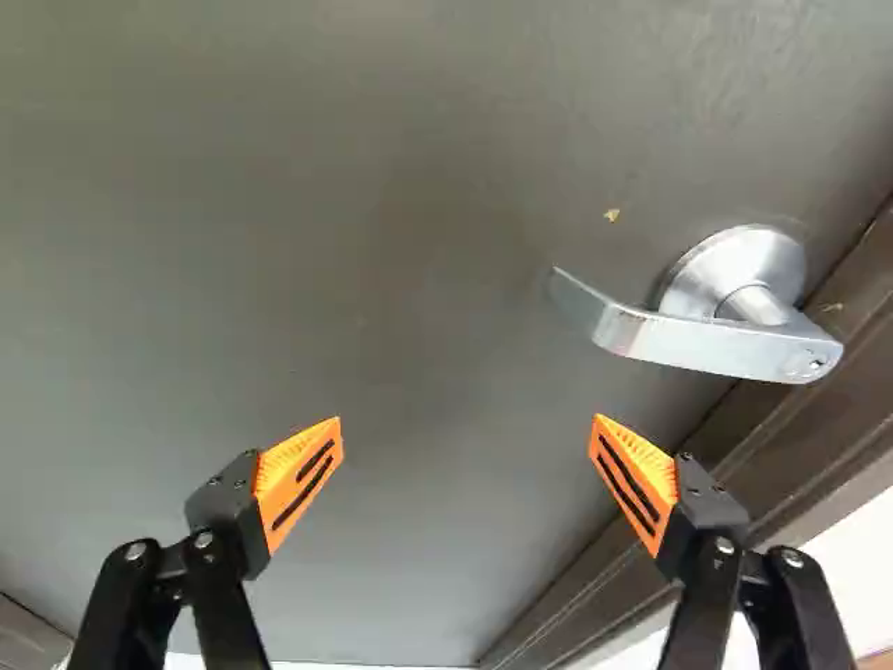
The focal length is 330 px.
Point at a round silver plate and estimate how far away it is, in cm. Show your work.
Location: (751, 254)
Edges: (664, 282), (804, 257)
Apparent size = sqrt((804 - 664)^2 + (282 - 257)^2) = 142 px
Actual size ≈ 8.0 cm
Depth = focal length * actual size / apparent size = 330 * 8.0 / 142 = 18.6 cm
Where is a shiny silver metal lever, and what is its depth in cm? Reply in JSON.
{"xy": [708, 328], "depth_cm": 14.4}
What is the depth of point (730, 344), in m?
0.148
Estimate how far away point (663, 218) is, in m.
0.186
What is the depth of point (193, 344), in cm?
22.4
